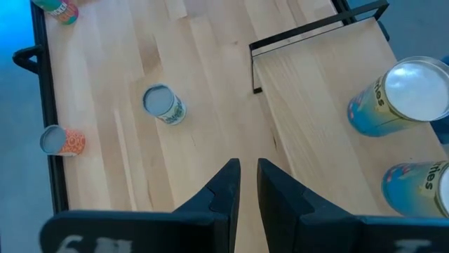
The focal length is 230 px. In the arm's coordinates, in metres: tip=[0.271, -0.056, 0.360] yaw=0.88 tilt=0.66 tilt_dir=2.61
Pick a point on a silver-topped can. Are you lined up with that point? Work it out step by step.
Silver-topped can: pixel (164, 105)
Going straight down, the gripper lands at: (255, 192)
Offset right in the image ≈ -0.167 m
Offset up in the image ≈ 0.161 m
Image right, in the arm's axes = (cos(yaw), sin(yaw)) = (cos(0.88), sin(0.88)) = (0.637, 0.771)
Image up, in the arm's axes = (-sin(yaw), cos(yaw)) = (-0.771, 0.637)
Move = offset right × image right + offset up × image up = -0.167 × (0.637, 0.771) + 0.161 × (-0.771, 0.637) = (-0.231, -0.026) m
New position = tip + move = (0.271, -0.056) + (-0.231, -0.026) = (0.040, -0.082) m
Distance to move = √((-0.231)² + (-0.026)²) = 0.232 m
Lined up (within 0.02 m)? 0.232 ≥ 0.02, so no
